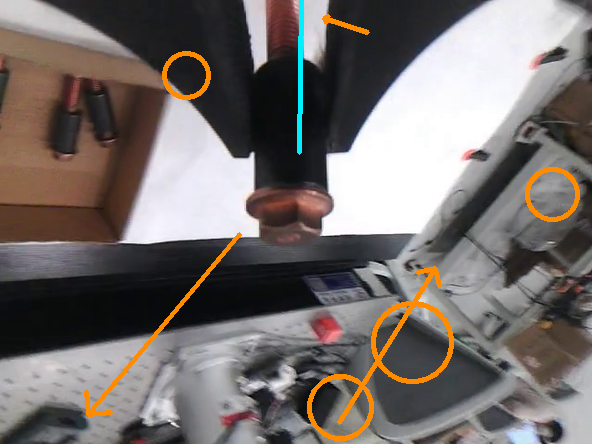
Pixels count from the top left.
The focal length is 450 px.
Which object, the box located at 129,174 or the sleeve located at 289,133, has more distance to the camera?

The box

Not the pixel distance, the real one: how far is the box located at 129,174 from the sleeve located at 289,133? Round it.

33 centimetres

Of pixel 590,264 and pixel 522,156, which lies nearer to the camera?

Pixel 590,264

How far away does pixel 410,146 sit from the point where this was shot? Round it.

63 centimetres

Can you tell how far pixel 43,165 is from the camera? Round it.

38 centimetres

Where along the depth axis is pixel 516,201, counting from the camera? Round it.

260 centimetres

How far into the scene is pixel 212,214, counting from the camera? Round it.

52 centimetres

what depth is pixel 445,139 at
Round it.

66 centimetres

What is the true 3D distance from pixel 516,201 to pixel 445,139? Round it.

221 centimetres

